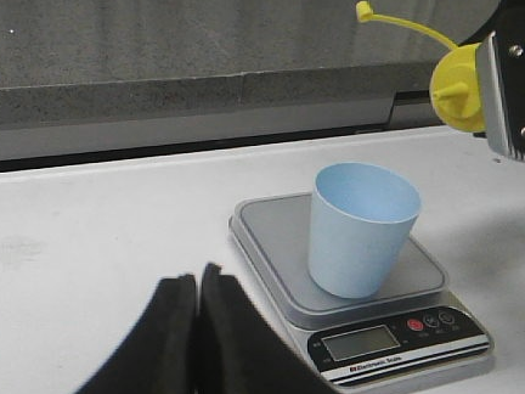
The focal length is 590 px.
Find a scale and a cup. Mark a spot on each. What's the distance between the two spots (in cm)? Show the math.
Scale: at (407, 338), depth ≈ 44.5 cm
Cup: at (363, 204), depth ≈ 46.4 cm
Offset across the image ≈ 10.2 cm
Depth offset = 46.4 - 44.5 = 1.9 cm
Straight-line distance = sqrt(offset across the image^2 + depth offset^2) = sqrt(10.2^2 + 1.9^2) = 10.4 cm
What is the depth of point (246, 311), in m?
0.104
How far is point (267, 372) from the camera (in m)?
0.082
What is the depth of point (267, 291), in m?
0.480
